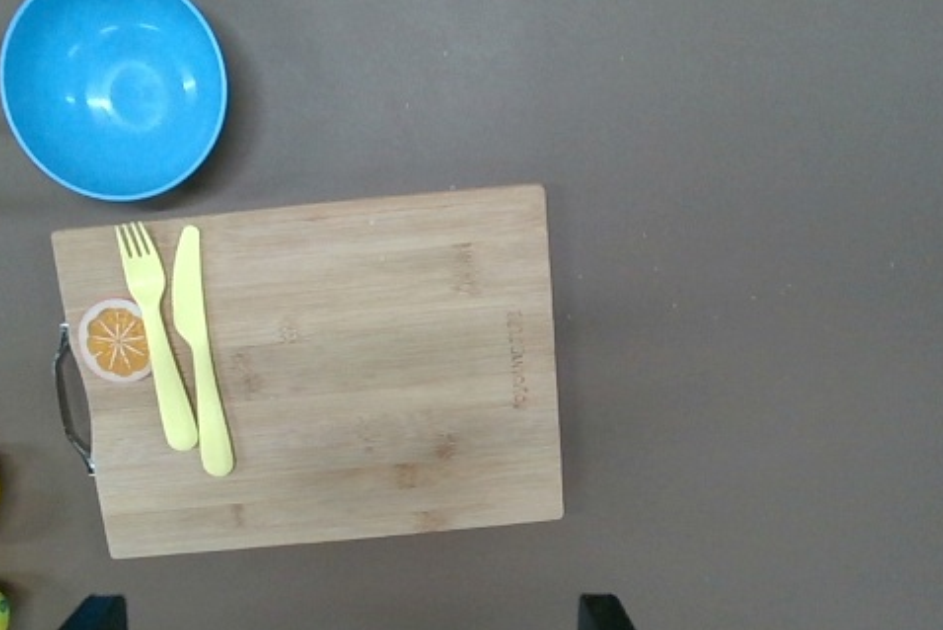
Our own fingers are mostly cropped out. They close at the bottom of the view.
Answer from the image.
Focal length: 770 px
whats the distance gripper tips -> the orange at x=113, y=334
Tell me briefly.
=> Estimated at 0.400 metres.
How far should the hand move laterally to line up with the blue bowl at x=109, y=68? Tell me briefly.
=> 0.177 metres to the left.
From the tips of the fingers, how far forward along the approach axis is the cutting board at x=385, y=324? Tell me briefly.
=> Roughly 0.359 metres ahead of the tips.
How far is the blue bowl at x=109, y=68 in front of your fingers, counting only the gripper's forward direction? Tell me briefly.
=> That'd be 0.339 metres.
